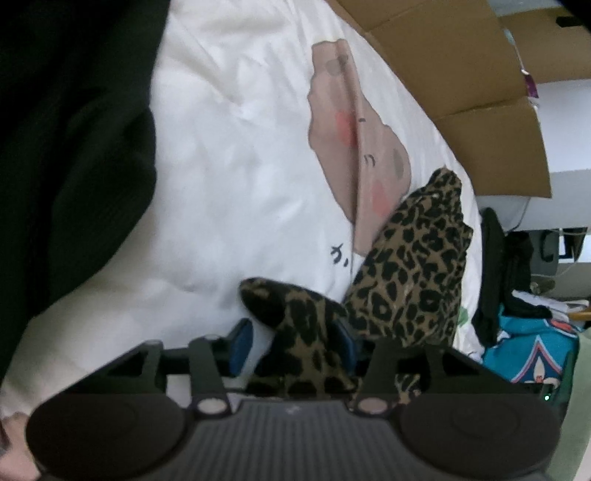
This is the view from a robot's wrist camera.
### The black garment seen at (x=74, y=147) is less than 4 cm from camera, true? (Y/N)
N

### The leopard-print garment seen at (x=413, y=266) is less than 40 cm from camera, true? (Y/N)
Y

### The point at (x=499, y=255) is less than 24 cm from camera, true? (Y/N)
N

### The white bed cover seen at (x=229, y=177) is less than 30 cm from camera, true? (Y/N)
Y

